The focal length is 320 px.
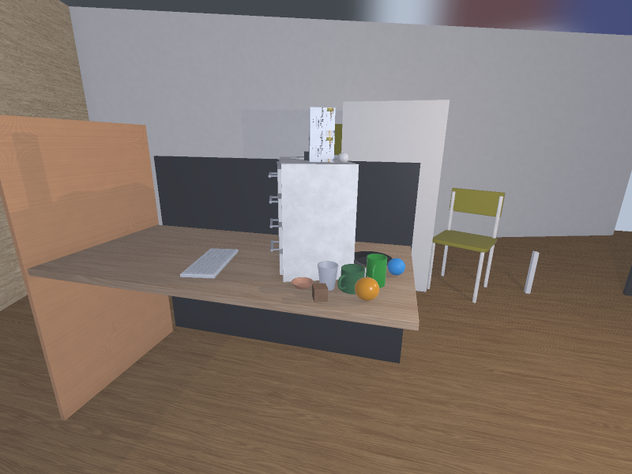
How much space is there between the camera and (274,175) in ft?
4.075

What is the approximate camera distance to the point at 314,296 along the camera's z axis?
1018mm

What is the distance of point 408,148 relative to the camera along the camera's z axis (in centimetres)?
246.8

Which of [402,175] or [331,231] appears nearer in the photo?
[331,231]

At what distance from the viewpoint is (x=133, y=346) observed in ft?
5.976

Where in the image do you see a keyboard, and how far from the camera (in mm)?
[209,264], 1277 mm

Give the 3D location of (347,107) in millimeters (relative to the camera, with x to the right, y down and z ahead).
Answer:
(250, -1016, 2492)

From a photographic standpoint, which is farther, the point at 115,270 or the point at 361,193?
the point at 361,193

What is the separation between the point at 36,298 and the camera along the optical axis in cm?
129.4

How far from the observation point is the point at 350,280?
3.491 feet

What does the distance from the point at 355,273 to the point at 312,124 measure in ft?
1.778

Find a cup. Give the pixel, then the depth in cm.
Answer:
(328, 273), 107.3 cm

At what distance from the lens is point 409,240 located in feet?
5.405

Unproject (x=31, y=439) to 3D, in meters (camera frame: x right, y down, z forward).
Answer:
(-1.215, 0.865, 1.360)

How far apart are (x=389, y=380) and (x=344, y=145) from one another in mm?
1747

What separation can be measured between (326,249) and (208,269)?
0.462 metres

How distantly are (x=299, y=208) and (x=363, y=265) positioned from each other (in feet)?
1.271

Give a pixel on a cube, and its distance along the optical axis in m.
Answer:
(320, 292), 1.012 m

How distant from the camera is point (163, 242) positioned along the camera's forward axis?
160.0cm

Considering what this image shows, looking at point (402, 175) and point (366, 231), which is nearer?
point (402, 175)

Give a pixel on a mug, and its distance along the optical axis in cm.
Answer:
(377, 268), 110.5 cm
